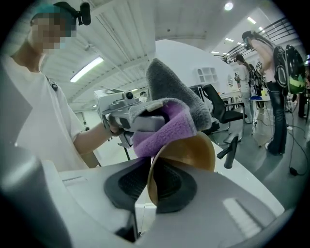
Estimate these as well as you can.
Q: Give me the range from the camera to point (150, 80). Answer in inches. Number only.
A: 4.0
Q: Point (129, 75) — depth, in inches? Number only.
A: 116.4
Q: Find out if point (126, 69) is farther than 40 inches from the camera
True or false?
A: True
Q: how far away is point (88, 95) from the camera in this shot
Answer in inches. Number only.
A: 122.6
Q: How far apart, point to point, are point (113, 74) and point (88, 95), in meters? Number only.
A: 2.357
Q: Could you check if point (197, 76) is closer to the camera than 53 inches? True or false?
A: False
